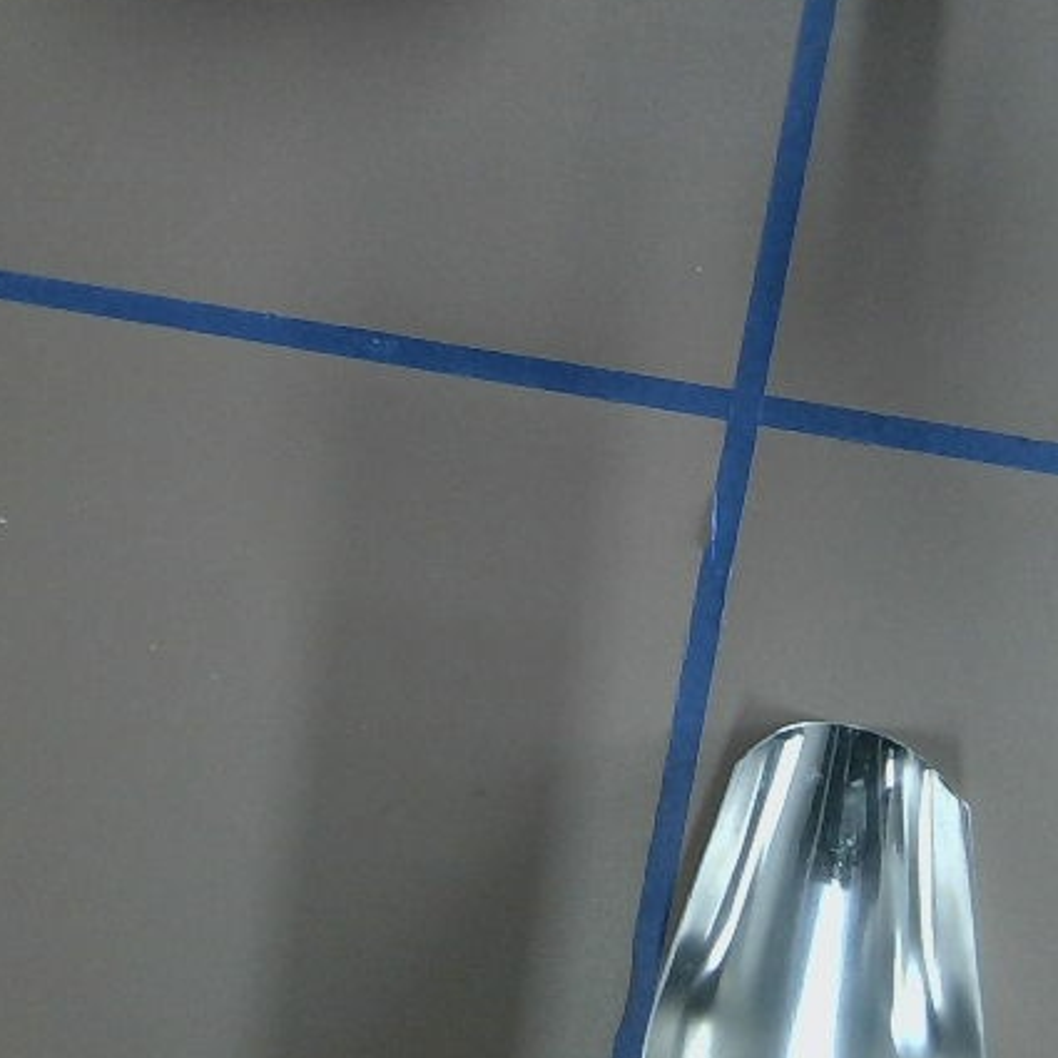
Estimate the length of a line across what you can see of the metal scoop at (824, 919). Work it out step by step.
Actual size ~ 8.6 cm
Edges: (683, 919), (972, 919)
Size in pixels = 972 - 683 = 289 px
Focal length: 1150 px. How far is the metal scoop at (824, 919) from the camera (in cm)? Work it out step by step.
Distance from the camera = focal length * actual size / size in pixels = 1150 * 8.6 / 289 = 34.2 cm
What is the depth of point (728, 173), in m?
0.367
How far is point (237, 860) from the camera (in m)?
0.384
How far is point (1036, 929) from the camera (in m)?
0.358
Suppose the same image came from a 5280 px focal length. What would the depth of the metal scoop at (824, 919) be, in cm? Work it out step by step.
Distance from the camera = focal length * actual size / size in pixels = 5280 * 8.6 / 289 = 157.1 cm
